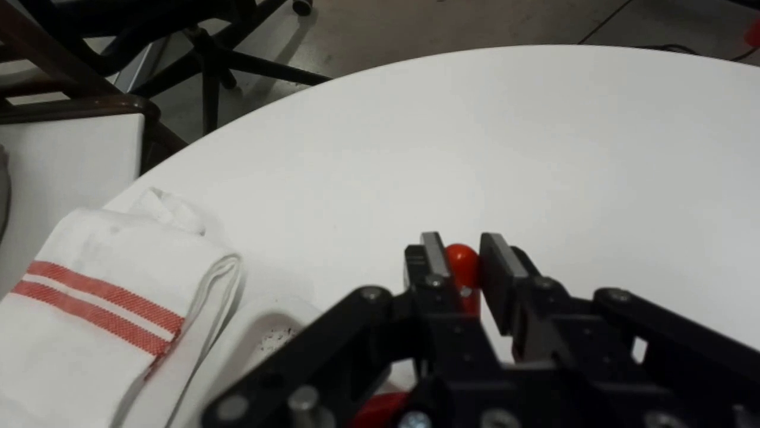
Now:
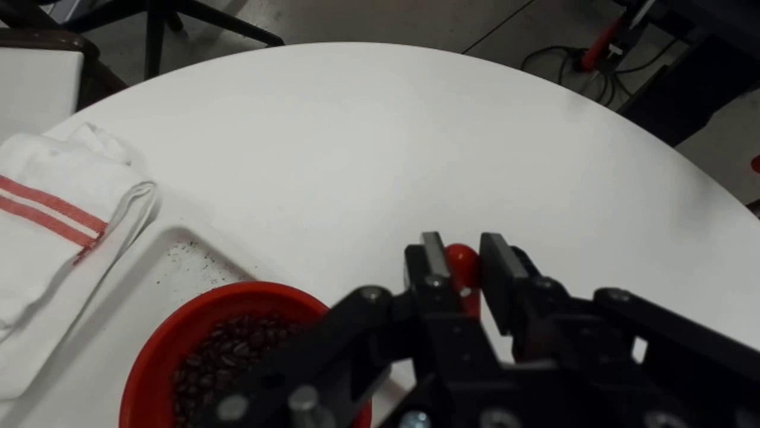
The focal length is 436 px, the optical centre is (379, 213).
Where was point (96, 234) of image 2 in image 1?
[171, 335]
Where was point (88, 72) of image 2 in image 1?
[150, 135]
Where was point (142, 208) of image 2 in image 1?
[225, 292]
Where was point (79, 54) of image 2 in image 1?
[140, 116]
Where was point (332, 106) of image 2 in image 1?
[443, 131]
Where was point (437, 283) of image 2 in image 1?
on the gripper
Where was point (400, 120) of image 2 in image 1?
[536, 138]
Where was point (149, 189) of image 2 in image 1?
[232, 265]
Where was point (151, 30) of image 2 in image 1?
[206, 90]
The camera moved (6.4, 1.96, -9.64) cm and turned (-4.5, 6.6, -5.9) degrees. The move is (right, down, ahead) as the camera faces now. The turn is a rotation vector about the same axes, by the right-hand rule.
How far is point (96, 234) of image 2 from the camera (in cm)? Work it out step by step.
Match in image 1: (171, 335)
Lens distortion: small
Corrected for the turn = (171, 335) rotated by (4.5, -6.6, 5.9) degrees = (99, 280)
Shift in y = 280 - 234 = 46 px
Pixels from centre = 280 - 213 = 67 px
Depth = (focal length * move down - pixels from centre * move ahead) / shift = (436 * 1.96 - 67 * (-9.64)) / 46 = (854.56 - (-645.88)) / 46 = 1500.44 / 46 = 32.6 cm
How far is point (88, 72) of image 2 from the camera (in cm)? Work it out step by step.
Match in image 1: (150, 135)
Lens distortion: small
Corrected for the turn = (150, 135) rotated by (4.5, -6.6, 5.9) degrees = (88, 64)
Shift in y = 64 - 72 = -8 px, too small to triangulate
Depth by eye ~ 64.7 cm
